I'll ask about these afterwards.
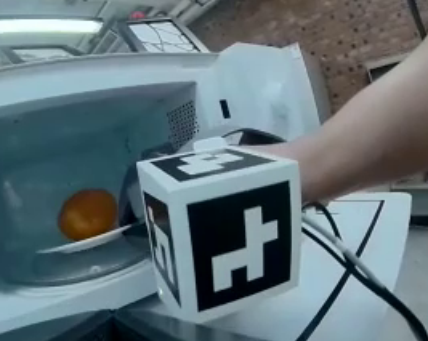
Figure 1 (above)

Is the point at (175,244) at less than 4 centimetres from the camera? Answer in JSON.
{"result": false}

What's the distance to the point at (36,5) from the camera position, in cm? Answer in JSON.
{"result_cm": 181.8}

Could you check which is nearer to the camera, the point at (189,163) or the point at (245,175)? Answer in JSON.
{"result": "point at (245,175)"}

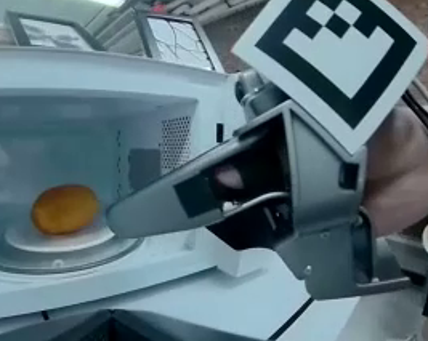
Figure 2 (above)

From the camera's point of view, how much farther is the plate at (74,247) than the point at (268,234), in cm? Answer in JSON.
{"result_cm": 8.8}

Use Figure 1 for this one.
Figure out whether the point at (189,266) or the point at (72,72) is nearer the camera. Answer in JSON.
{"result": "point at (189,266)"}

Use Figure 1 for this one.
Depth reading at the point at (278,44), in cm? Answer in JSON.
{"result_cm": 250.2}

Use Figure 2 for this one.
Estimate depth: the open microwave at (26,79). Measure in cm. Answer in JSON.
{"result_cm": 14.9}

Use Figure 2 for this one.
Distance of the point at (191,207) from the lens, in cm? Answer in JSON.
{"result_cm": 13.2}

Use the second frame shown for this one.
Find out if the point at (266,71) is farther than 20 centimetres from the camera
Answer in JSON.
{"result": false}

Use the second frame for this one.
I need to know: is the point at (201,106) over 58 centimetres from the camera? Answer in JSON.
{"result": false}

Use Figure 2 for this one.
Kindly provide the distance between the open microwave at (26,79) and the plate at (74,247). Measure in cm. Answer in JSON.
{"result_cm": 19.2}

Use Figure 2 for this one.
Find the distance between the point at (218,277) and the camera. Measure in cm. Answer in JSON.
{"result_cm": 30.9}

